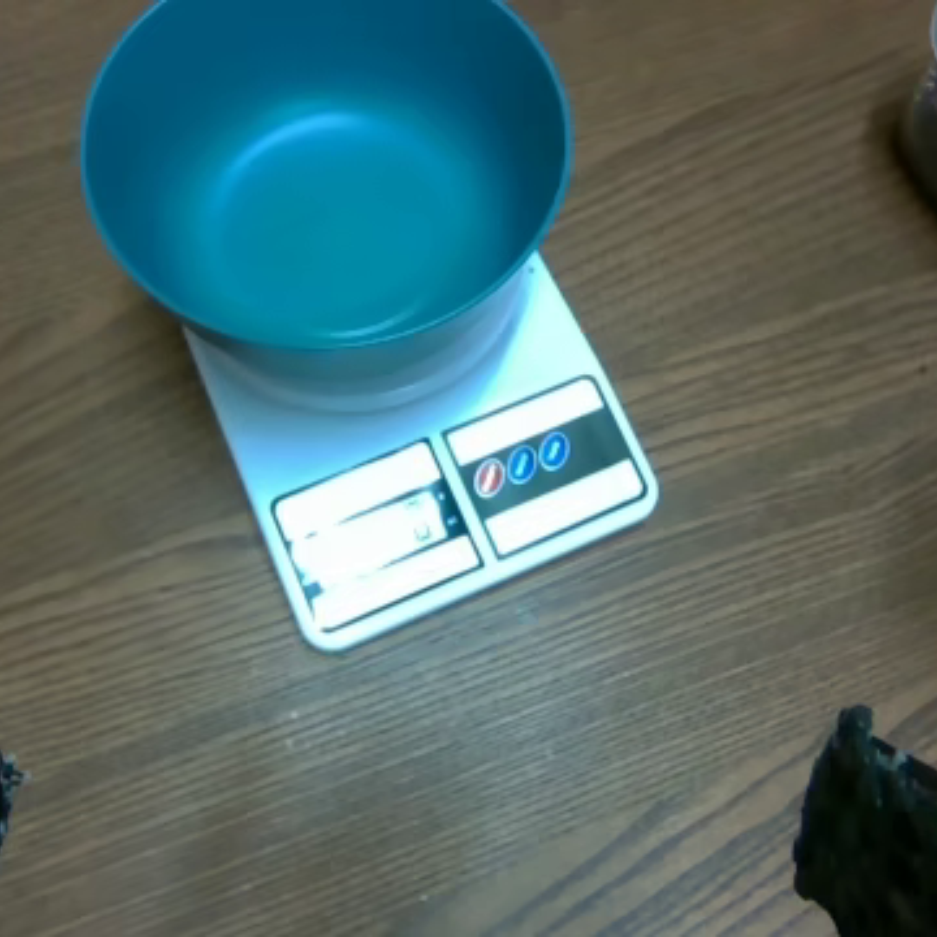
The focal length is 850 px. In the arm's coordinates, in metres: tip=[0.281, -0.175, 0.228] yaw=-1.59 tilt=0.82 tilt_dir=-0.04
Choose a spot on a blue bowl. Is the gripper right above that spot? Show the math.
Blue bowl: at (324, 212)
Spot straight below the gripper: (393, 784)
Error right in the image ≈ -0.033 m
Error up in the image ≈ 0.219 m
Image right, in the arm's axes = (cos(yaw), sin(yaw)) = (cos(-1.59), sin(-1.59)) = (-0.019, -1.000)
Image up, in the arm's axes = (-sin(yaw), cos(yaw)) = (1.000, -0.019)
Move = error right × image right + error up × image up = -0.033 × (-0.019, -1.000) + 0.219 × (1.000, -0.019) = (0.220, 0.029) m
New position = tip + move = (0.281, -0.175) + (0.220, 0.029) = (0.501, -0.146) m
Length of the move = √(0.220² + 0.029²) = 0.222 m
Lined up (within 0.02 m)? 0.222 ≥ 0.02, so no
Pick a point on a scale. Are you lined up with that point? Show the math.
Scale: at (467, 495)
Spot straight below the gripper: (393, 784)
Error right in the image ≈ 0.027 m
Error up in the image ≈ 0.107 m
Image right, in the arm's axes = (cos(yaw), sin(yaw)) = (cos(-1.59), sin(-1.59)) = (-0.019, -1.000)
Image up, in the arm's axes = (-sin(yaw), cos(yaw)) = (1.000, -0.019)
Move = error right × image right + error up × image up = 0.027 × (-0.019, -1.000) + 0.107 × (1.000, -0.019) = (0.106, -0.029) m
New position = tip + move = (0.281, -0.175) + (0.106, -0.029) = (0.387, -0.204) m
Length of the move = √(0.106² + (-0.029)²) = 0.110 m
Lined up (within 0.02 m)? 0.110 ≥ 0.02, so no
